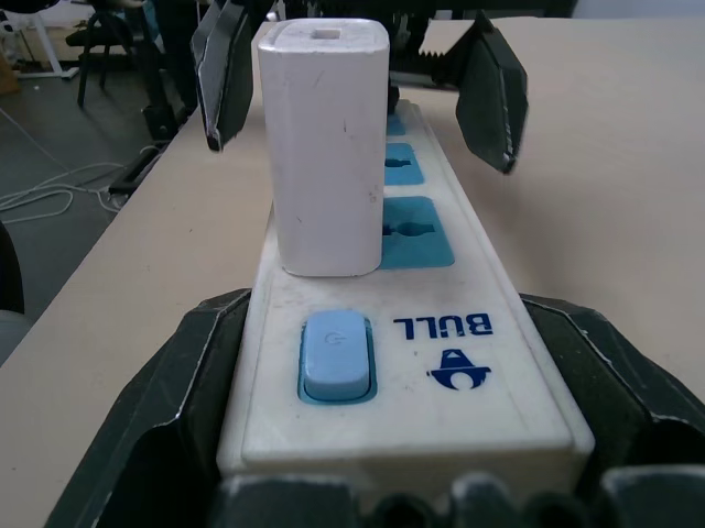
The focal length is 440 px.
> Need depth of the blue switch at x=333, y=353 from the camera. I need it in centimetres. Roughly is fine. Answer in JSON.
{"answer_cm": 7}
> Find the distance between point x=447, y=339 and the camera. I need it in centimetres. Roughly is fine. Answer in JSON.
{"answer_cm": 8}
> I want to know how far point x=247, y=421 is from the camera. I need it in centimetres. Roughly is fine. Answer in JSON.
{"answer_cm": 7}
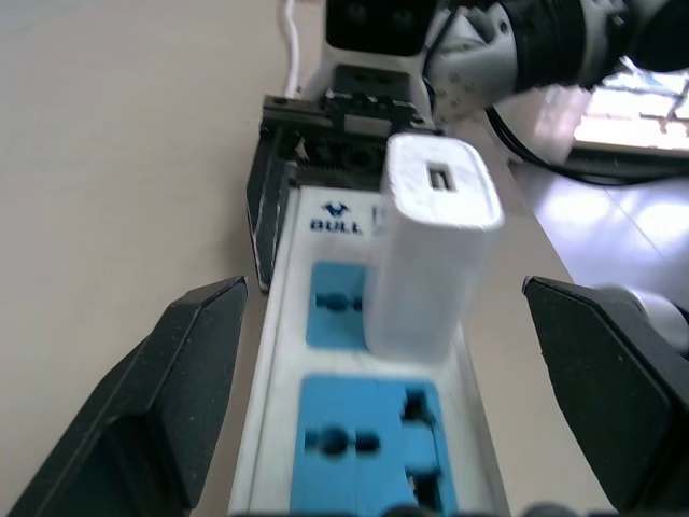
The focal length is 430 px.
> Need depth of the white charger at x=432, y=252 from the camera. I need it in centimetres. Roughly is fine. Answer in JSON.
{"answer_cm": 9}
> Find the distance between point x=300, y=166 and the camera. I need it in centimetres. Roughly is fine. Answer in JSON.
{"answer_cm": 19}
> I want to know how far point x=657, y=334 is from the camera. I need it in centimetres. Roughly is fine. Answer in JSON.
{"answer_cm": 7}
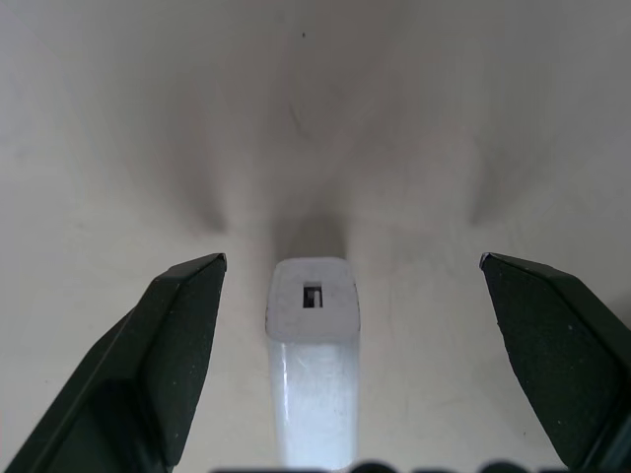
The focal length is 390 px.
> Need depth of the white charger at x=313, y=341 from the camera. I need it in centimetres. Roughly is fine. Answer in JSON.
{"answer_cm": 9}
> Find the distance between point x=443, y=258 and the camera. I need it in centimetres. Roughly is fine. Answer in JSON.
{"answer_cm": 12}
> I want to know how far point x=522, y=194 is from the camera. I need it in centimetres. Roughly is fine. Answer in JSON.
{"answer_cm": 11}
